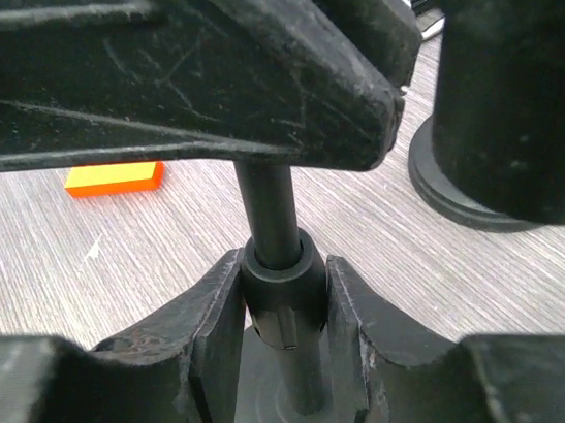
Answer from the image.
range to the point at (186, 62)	0.061 m
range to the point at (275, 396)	0.222 m
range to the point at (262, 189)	0.104 m
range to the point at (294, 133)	0.065 m
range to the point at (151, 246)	0.321 m
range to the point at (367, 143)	0.063 m
